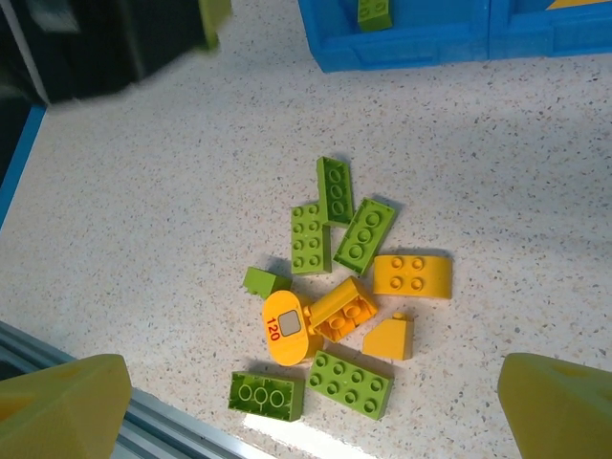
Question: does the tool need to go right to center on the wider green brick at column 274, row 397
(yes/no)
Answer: No.

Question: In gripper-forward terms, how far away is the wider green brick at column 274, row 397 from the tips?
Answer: 0.15 m.

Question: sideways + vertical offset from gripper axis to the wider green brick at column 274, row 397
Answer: Left 0.03 m / down 0.19 m.

